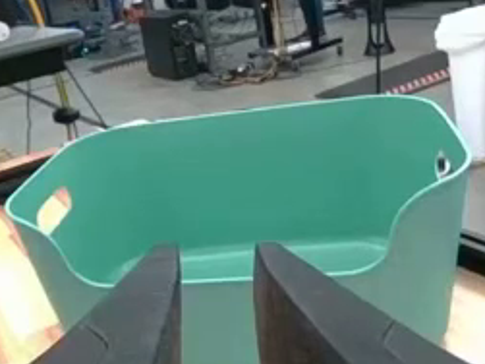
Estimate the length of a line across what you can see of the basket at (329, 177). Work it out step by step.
True span: about 24.5 cm
Opposite edges: (35, 267), (462, 212)
Apparent span = sqrt((462 - 35)^2 + (267 - 212)^2) = 431 px
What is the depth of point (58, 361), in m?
0.065
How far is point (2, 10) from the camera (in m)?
1.414
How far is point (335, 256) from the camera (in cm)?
48.3
